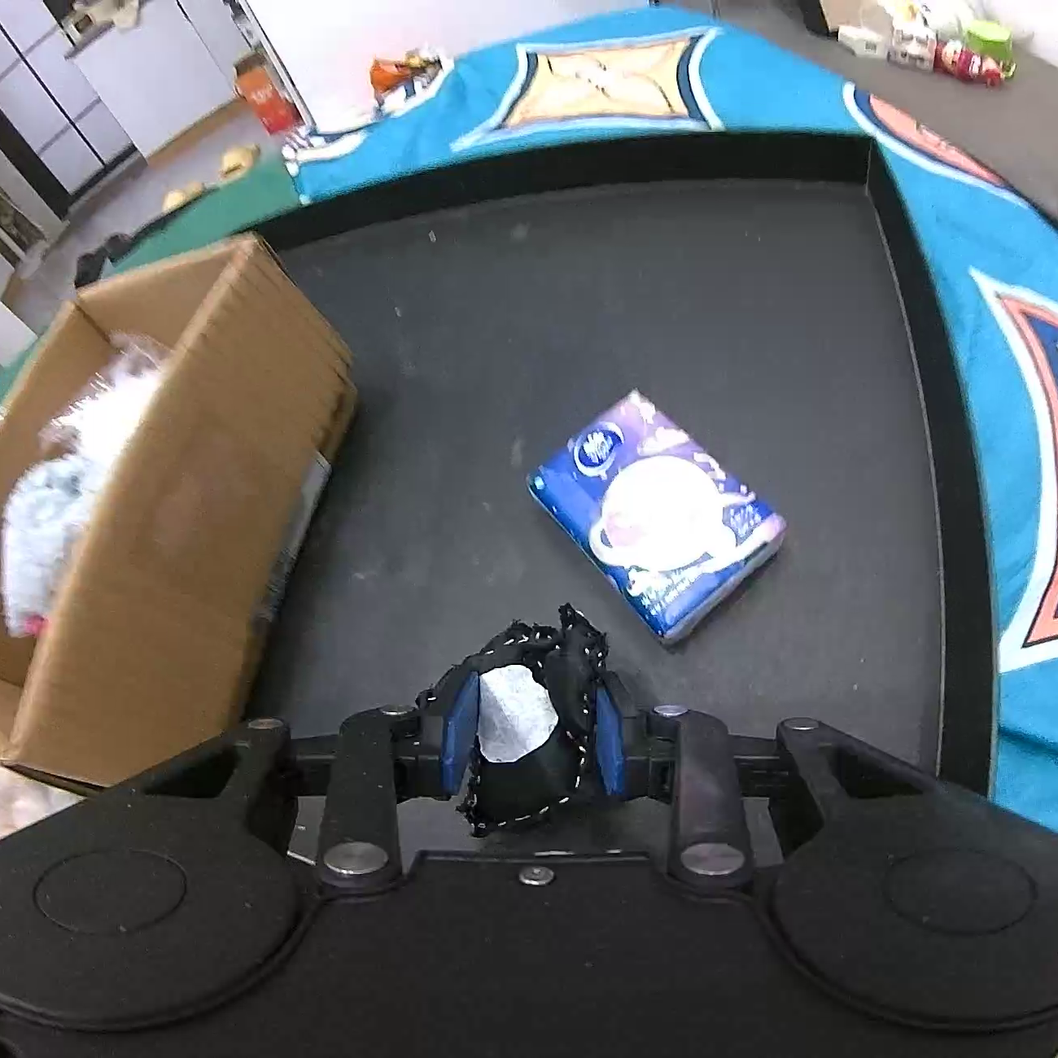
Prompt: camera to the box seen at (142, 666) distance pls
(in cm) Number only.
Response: 15.6

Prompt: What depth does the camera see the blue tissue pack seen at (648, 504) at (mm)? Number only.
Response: 185

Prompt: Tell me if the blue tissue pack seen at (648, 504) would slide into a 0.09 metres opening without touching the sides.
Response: Yes.

